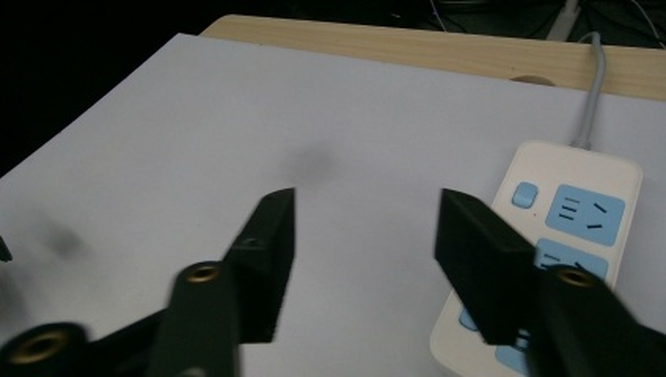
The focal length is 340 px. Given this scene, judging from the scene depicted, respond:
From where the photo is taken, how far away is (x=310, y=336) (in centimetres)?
23.0

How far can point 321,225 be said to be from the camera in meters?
0.279

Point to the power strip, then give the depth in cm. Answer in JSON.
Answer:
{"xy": [569, 228], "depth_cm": 19.6}

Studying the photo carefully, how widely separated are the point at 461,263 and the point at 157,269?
0.290 m

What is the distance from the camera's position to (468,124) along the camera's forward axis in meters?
0.299

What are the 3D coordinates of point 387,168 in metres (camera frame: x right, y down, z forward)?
(0.047, -0.017, 0.295)

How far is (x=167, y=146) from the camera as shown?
0.407 meters

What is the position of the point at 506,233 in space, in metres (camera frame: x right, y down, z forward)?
(0.039, 0.010, 0.075)

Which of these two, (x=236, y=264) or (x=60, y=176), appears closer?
(x=236, y=264)

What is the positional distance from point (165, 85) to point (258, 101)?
190 mm

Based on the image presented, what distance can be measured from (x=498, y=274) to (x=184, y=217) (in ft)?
1.032

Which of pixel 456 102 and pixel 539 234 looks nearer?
pixel 539 234

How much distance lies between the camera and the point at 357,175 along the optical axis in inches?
11.79

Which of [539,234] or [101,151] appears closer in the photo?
[539,234]

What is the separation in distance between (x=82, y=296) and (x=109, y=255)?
0.134 feet

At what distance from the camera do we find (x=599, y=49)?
1.057ft

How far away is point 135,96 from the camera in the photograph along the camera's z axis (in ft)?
1.672

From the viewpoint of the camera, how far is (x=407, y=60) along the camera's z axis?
0.409 metres
